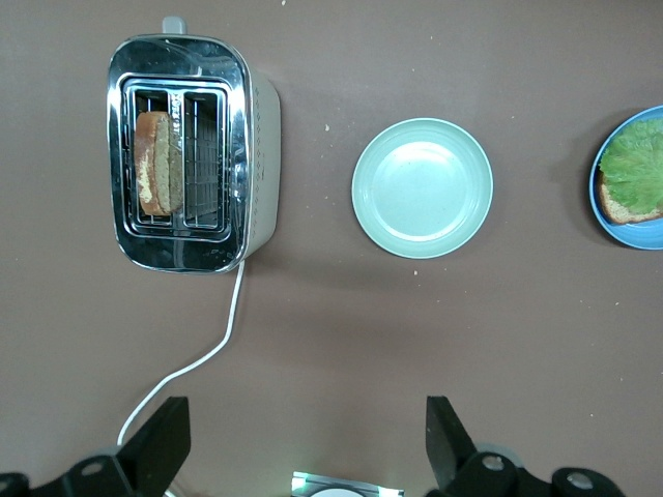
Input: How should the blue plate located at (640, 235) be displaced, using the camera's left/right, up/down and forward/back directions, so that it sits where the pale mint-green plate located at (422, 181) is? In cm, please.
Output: left: 31.6 cm / up: 7.8 cm / forward: 0.8 cm
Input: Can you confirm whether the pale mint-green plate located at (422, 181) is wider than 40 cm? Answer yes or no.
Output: no
